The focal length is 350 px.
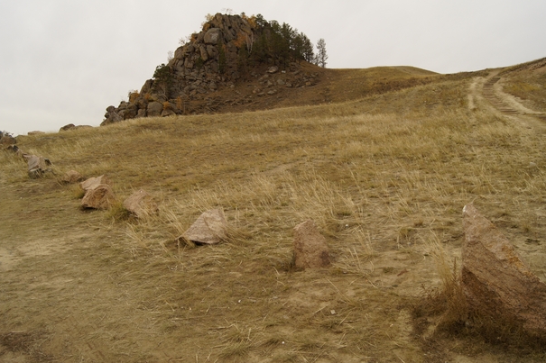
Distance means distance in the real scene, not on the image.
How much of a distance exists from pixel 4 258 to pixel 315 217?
4.51 m

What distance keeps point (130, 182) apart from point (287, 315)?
831 cm

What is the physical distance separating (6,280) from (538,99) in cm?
2305

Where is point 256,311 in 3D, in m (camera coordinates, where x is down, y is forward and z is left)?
(1.21, 3.25, 0.15)

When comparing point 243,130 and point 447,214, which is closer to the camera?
point 447,214

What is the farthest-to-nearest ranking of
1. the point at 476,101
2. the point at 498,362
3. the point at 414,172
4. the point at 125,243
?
the point at 476,101
the point at 414,172
the point at 125,243
the point at 498,362

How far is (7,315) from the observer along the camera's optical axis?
11.8 feet

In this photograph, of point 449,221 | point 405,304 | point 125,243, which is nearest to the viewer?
point 405,304

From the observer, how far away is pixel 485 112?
51.9 feet

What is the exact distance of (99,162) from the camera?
1370 cm

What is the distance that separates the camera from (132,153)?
1543 cm

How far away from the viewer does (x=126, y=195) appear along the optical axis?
8.72 meters

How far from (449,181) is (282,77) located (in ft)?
148

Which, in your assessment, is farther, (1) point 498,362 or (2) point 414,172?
(2) point 414,172

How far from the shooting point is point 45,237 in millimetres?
5917

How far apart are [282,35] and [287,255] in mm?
51570

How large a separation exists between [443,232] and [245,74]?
161ft

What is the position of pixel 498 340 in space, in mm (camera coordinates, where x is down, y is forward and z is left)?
(1089, 2329, -1540)

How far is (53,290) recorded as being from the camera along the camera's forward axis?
4.07 metres

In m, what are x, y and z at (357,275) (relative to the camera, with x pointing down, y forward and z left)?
(0.96, 3.55, -0.87)

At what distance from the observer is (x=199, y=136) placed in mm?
18899

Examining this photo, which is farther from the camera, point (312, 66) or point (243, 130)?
point (312, 66)

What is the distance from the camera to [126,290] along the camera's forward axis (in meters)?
3.94
